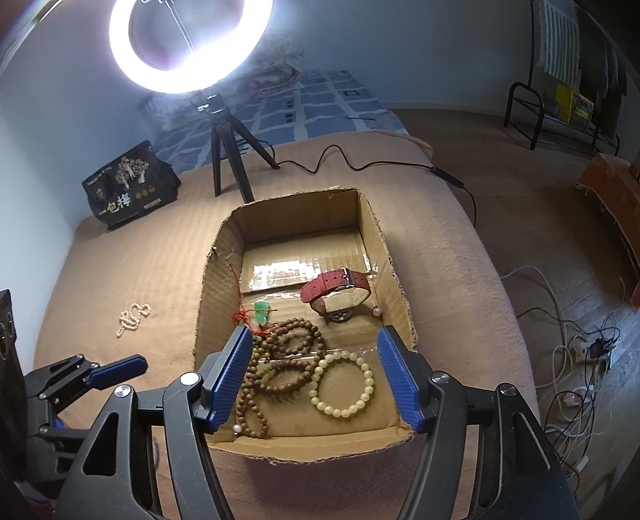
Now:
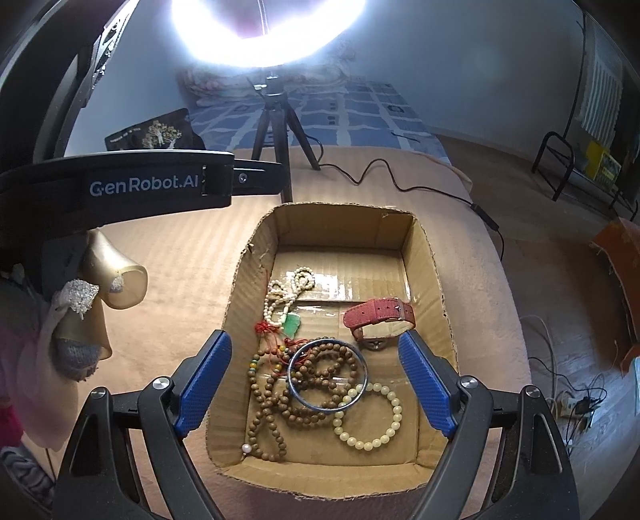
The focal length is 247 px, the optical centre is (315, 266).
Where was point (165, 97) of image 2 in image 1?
[131, 130]
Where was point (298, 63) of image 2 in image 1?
[249, 70]
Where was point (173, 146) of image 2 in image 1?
[143, 177]
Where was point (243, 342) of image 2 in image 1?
[220, 332]
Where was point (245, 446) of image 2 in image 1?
[235, 427]
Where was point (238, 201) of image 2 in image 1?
[208, 213]
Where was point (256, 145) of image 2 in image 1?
[214, 160]
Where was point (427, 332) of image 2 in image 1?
[385, 296]
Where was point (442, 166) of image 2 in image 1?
[398, 138]
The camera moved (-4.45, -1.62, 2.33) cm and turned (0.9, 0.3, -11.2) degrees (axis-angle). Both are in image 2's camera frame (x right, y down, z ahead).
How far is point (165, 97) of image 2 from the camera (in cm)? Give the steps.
In image 1: (131, 130)
Lens distortion: too large to triangulate
Depth by eye ≈ 72.4 cm
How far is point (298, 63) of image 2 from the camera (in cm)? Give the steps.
In image 1: (249, 70)
Lens distortion: too large to triangulate
Depth by eye ≈ 76.0 cm
